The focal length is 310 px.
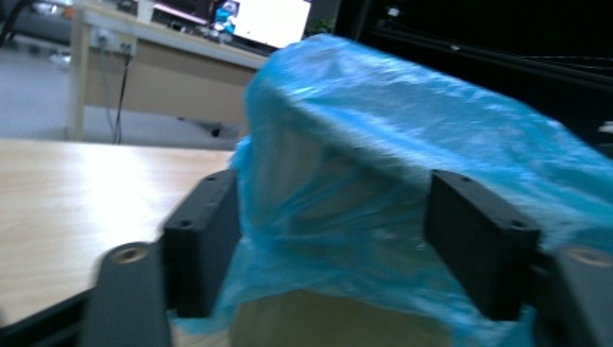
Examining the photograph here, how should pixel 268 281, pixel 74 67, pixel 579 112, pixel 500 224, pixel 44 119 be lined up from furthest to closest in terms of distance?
pixel 44 119 → pixel 74 67 → pixel 579 112 → pixel 268 281 → pixel 500 224

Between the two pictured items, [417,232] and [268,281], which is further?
[268,281]

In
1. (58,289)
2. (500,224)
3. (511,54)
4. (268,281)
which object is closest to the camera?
(500,224)

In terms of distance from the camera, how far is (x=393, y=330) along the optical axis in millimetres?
168

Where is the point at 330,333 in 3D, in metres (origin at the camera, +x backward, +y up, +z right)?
(-0.179, -0.092, 0.014)

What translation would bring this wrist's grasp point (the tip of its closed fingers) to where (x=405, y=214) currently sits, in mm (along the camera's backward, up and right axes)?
(-10, -9, 30)

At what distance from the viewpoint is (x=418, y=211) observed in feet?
0.40

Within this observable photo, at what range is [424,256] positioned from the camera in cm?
12.9

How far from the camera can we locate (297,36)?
2.18 meters

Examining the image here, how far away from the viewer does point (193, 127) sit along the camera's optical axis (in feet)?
8.36

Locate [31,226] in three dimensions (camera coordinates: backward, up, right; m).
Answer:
(-0.281, -0.048, -0.249)

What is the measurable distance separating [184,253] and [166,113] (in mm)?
1712

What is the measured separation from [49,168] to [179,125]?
2298mm

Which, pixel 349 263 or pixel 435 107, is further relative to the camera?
pixel 435 107

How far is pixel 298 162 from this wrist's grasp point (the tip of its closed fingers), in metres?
0.04

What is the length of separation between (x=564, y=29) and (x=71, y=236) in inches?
56.26

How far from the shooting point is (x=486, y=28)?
121.4 cm

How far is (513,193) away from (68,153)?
486 millimetres

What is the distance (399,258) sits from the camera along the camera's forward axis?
133 mm

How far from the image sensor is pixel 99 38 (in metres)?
1.29

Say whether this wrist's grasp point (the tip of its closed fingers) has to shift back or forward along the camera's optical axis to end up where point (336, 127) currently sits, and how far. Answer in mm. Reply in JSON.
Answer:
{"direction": "forward", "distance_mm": 20}

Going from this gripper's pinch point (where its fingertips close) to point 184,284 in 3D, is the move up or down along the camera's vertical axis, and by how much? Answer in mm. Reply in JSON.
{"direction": "down", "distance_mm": 18}

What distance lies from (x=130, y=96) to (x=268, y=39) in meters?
1.03

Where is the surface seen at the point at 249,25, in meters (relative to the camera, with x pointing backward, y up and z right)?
(-2.042, 0.970, -0.372)

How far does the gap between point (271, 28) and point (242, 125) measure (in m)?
0.72

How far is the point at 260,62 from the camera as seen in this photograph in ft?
5.75

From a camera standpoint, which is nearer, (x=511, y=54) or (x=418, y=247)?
(x=418, y=247)
